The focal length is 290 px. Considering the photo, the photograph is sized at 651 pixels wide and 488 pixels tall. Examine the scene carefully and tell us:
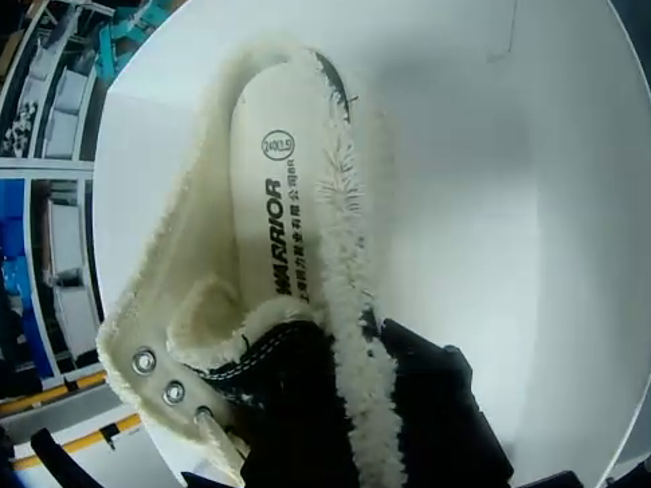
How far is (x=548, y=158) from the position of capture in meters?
0.136

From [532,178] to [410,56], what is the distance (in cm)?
12.1

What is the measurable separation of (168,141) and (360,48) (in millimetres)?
189

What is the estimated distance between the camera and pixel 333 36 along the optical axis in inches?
5.70

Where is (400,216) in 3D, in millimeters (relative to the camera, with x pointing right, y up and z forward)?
(52, 19, 191)

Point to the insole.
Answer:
(278, 215)

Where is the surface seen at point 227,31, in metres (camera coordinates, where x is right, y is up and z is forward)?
(-0.069, 0.130, 0.134)

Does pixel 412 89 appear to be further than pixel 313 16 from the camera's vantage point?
Yes

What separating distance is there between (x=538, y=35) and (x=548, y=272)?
0.587ft

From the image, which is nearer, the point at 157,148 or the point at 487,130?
the point at 487,130

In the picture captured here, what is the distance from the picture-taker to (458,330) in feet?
0.584

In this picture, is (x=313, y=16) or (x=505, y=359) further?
(x=505, y=359)

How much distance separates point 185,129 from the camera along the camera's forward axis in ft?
0.793

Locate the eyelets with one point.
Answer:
(173,393)

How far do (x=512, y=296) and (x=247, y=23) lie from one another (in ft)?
0.810

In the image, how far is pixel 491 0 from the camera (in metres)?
0.098

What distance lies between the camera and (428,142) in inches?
6.91

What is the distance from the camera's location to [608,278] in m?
0.119

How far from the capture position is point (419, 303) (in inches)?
7.49
